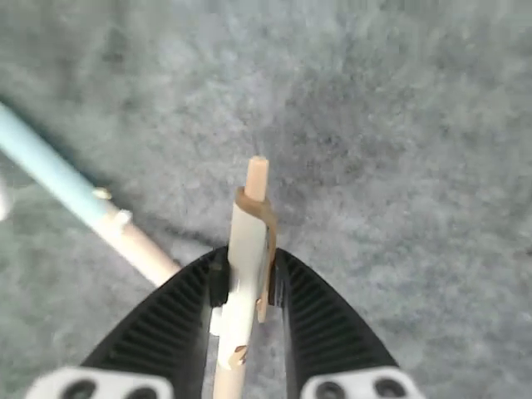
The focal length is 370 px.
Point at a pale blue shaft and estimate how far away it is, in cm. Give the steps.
Pixel: (21, 143)
Edges: (34, 178), (57, 154)
Size in pixels = √((57 − 34)² + (178 − 154)²) = 33 px
Actual size ≈ 1.4 cm
Distance = focal length × actual size ÷ size in pixels = 370 × 1.4 ÷ 33 = 15.7 cm
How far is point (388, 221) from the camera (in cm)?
15.5
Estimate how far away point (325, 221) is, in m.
0.157
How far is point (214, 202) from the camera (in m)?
0.157
